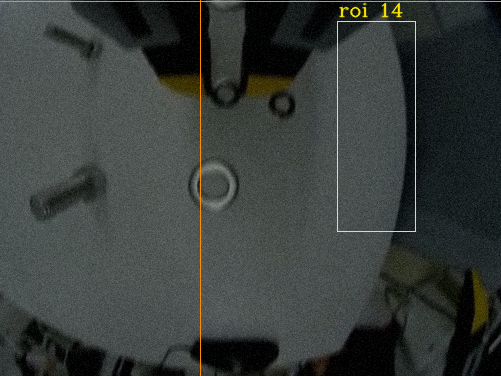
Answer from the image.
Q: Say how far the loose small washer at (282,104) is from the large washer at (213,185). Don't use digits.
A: Seventy-four millimetres
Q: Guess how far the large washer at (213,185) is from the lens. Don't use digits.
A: One hundred forty-two millimetres
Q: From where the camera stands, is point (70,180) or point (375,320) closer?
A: Point (70,180)
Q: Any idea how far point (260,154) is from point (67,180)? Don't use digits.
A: One hundred thirty-eight millimetres
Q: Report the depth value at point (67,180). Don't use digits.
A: Ninety-eight millimetres
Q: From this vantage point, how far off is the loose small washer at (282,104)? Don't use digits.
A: One hundred thirty millimetres
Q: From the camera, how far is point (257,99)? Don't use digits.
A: One hundred twenty-eight millimetres
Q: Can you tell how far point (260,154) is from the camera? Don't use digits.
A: One hundred thirty-nine millimetres
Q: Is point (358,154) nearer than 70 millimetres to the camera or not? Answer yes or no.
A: No
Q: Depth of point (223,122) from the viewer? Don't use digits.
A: One hundred thirty-one millimetres
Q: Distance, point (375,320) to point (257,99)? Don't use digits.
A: Eight hundred thirty-six millimetres
